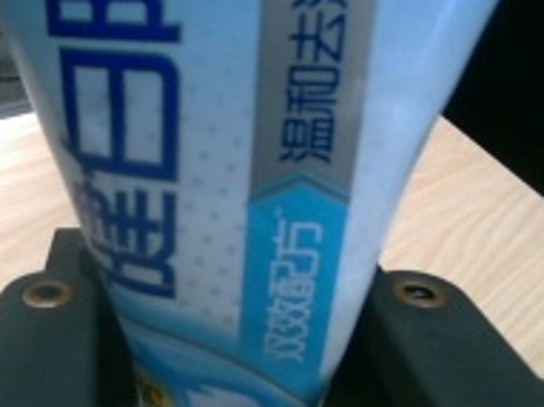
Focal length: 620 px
Tell me the distance from the camera to pixel column 462, row 337. No need to be exact. -> The camera is 8 centimetres from pixel column 462, row 337.
Which one is closer up, pixel column 66, row 206 or the blue toothpaste tube at pixel column 220, row 72? -> That would be the blue toothpaste tube at pixel column 220, row 72.
what is distance of pixel column 132, row 223 to the camera
No need to be exact. -> Somewhere near 6 centimetres.
Need the closer of pixel column 109, row 226 and pixel column 488, row 183 to the camera. -> Should be pixel column 109, row 226.
From the camera, how far is pixel column 234, row 260? No need to be exact. -> Pixel column 234, row 260 sits about 6 centimetres away.
